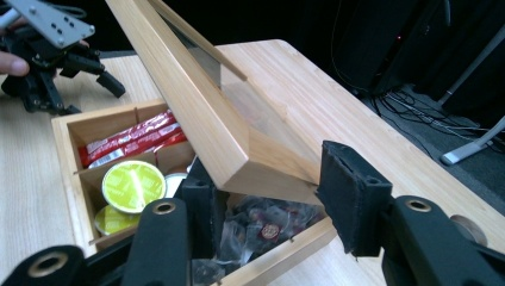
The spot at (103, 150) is 1.9 inches above the table.
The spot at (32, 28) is 4.8 inches above the table.
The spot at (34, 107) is 2.0 inches above the table.
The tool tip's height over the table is 7.8 inches.
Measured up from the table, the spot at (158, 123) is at 2.5 inches.
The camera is 11.0 inches above the table.
